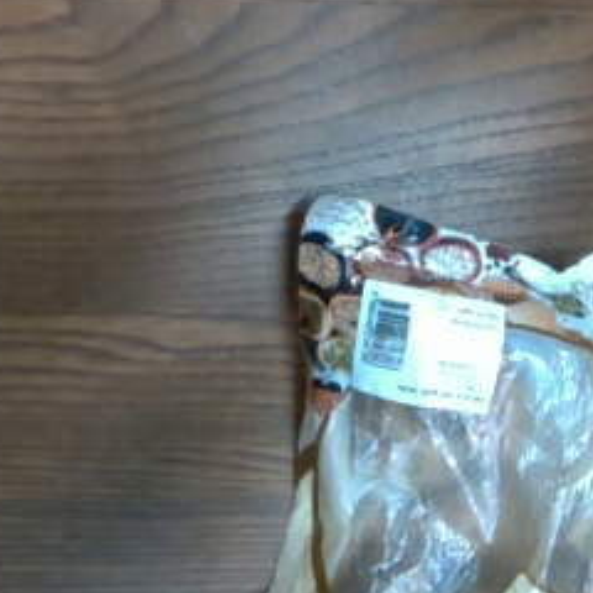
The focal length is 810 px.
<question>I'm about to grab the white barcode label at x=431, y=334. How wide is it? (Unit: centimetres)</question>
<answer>~4.8 centimeters</answer>
